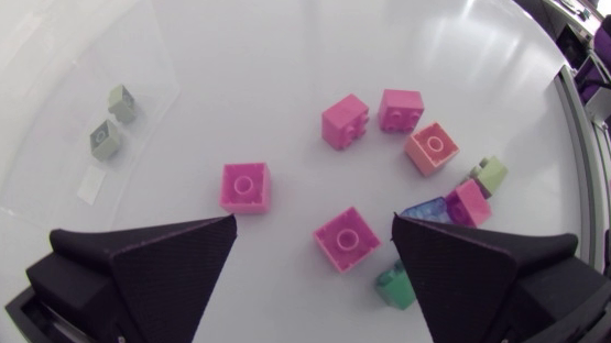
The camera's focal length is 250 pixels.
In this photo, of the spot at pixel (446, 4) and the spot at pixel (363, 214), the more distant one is the spot at pixel (446, 4).
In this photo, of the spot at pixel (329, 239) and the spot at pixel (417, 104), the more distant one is the spot at pixel (417, 104).
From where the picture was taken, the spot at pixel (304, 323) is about 15 cm away.
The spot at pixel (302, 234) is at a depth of 17 cm.
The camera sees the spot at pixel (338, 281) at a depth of 16 cm.
